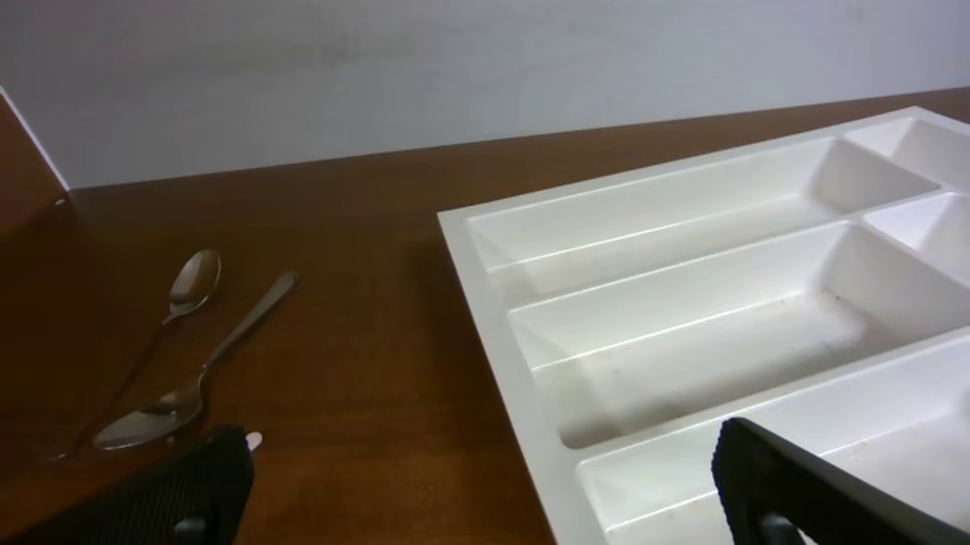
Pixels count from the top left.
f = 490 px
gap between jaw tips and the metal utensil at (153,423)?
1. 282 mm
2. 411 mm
1

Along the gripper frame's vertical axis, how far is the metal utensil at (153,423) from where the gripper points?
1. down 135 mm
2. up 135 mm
1

